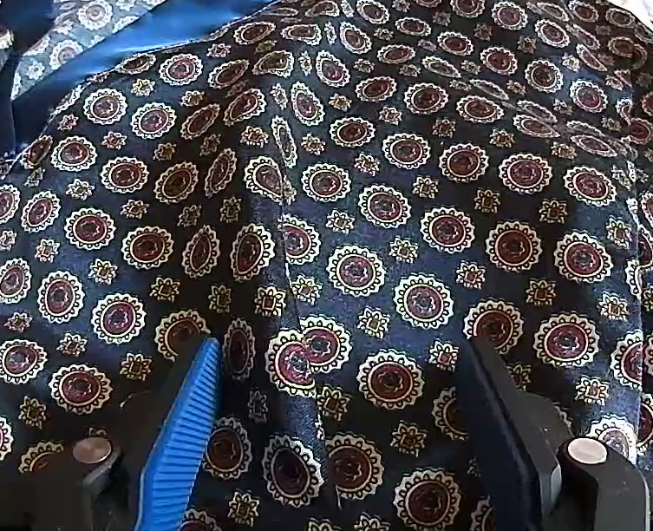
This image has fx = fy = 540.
From the surface at (393, 71), how far is the surface at (468, 154) in inches? Answer in a sentence.
The distance is about 2.0 inches.

What depth would a depth sensor at the camera report for the surface at (285, 226) in inches? Answer in a sentence.
Its depth is about 5.5 inches.

Which of the two, the surface at (536, 448) or the surface at (468, 154), is further from the camera? Answer in a sentence.
The surface at (468, 154), it's more distant.

Compute the depth difference, the surface at (51, 28) minus the surface at (576, 186). (in inches) Tell me briefly.
By about 2.5 inches.

From where the camera stands, is the surface at (491, 193) or the surface at (393, 71) closer? Answer in a sentence.
Pretty sure it's the surface at (491, 193).

